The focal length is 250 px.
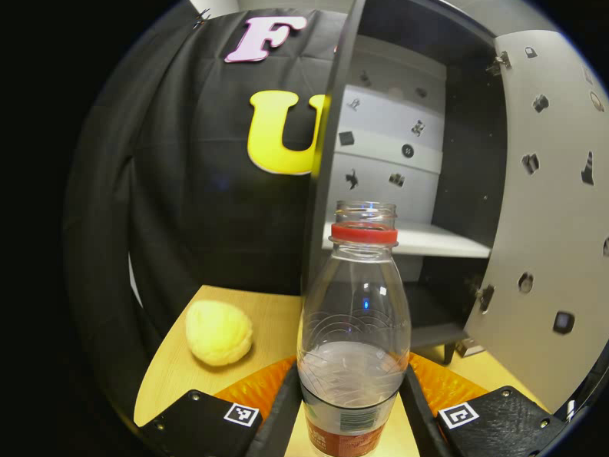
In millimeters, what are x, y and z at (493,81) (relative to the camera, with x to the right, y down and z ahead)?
(418, -416, 343)

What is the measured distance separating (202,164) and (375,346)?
32.25 inches

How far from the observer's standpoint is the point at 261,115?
715mm

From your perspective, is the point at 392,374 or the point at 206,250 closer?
the point at 392,374

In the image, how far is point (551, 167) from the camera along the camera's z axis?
22.8 cm

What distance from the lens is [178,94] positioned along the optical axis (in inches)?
27.31

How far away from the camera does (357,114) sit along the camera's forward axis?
56.6 centimetres

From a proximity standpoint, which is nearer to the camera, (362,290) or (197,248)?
(362,290)

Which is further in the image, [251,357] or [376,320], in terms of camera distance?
[251,357]

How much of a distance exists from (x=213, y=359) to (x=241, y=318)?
0.397ft

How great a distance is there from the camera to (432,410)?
2.67 inches

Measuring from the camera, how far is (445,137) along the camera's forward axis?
583 millimetres

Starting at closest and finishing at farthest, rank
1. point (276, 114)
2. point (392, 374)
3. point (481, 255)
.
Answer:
point (392, 374)
point (481, 255)
point (276, 114)

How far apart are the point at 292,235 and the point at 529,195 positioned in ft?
2.240

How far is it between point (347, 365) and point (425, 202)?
645 mm

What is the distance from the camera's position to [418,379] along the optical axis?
96mm

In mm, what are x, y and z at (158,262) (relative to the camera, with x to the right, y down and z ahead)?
(-584, 139, 832)

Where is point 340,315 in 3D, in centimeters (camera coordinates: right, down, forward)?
(1.5, 4.4, 10.1)

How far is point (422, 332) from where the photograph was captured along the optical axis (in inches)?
15.32

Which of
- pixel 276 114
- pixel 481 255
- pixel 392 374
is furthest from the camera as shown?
pixel 276 114

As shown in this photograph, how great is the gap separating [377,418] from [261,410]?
68 mm

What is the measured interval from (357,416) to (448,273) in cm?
54.2

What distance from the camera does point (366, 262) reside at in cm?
10.3
